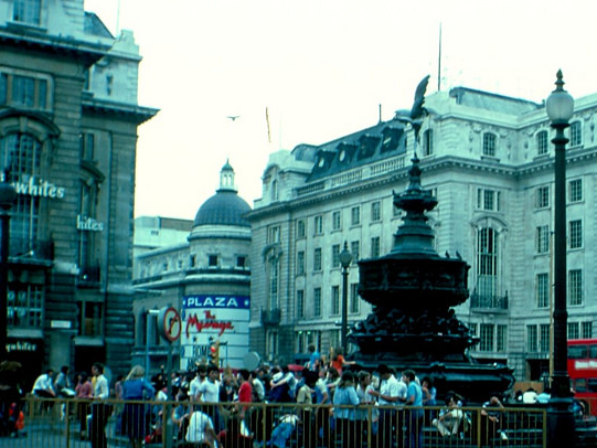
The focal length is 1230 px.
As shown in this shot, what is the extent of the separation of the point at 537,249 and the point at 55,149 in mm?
34690

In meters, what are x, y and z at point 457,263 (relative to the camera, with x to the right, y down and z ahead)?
(3.40, 0.84, 26.09)

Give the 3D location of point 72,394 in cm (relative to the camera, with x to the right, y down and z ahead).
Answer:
(-482, 365, 2670)

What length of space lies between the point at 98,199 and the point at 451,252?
2301 centimetres

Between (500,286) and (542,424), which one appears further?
(500,286)

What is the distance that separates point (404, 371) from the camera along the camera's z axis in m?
24.5

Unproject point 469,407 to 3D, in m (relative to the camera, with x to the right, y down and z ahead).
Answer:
(2.71, 2.92, 19.30)

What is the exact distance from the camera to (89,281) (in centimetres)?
6325

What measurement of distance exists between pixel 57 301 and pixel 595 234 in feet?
109

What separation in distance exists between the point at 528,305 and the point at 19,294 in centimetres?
3542

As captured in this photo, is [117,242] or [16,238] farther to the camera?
[117,242]

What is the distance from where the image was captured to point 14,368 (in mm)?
23638

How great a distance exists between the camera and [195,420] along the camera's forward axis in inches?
831

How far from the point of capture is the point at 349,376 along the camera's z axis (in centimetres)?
2024

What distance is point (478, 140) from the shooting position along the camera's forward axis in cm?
7874

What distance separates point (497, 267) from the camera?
7891 cm

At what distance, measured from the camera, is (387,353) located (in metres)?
26.1

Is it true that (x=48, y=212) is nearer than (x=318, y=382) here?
No

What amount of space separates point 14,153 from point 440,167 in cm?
3138

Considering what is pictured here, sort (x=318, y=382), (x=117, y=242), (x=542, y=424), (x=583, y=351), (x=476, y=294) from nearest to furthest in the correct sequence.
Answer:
(x=542, y=424)
(x=318, y=382)
(x=583, y=351)
(x=117, y=242)
(x=476, y=294)

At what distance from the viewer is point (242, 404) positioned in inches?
818

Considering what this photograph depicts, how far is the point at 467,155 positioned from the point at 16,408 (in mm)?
57772

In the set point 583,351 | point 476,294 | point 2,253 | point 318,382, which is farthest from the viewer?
point 476,294
